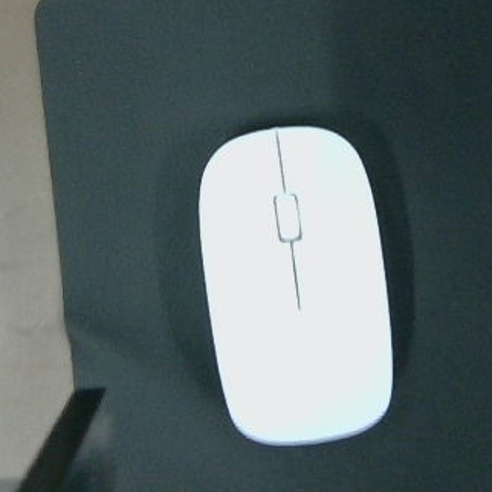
Tell me the horizontal and vertical moves to align the end effector with the mouse seen at [289, 225].
(A) left: 0 in; down: 1 in (B) left: 0 in; up: 1 in
-> B
Forward distance along the gripper's axis, fingertips to the mouse seen at [289, 225]?
(A) 3 in (B) 6 in
-> A
